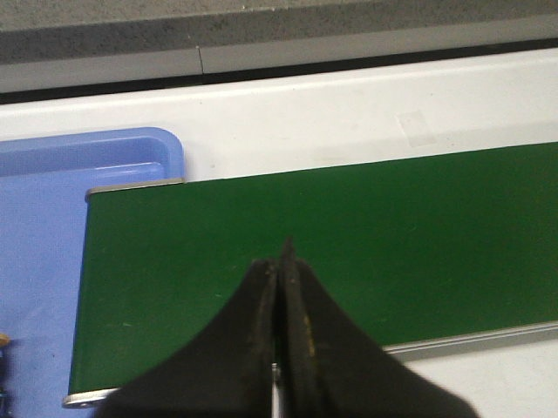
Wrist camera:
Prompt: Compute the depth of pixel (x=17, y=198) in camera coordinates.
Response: 414 millimetres

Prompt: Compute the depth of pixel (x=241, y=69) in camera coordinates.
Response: 507 millimetres

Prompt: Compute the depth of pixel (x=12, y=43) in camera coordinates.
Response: 413 millimetres

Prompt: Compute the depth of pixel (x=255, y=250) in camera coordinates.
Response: 323 millimetres

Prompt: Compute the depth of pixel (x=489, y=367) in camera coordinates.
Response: 348 millimetres

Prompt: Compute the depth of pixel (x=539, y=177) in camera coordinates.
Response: 361 millimetres

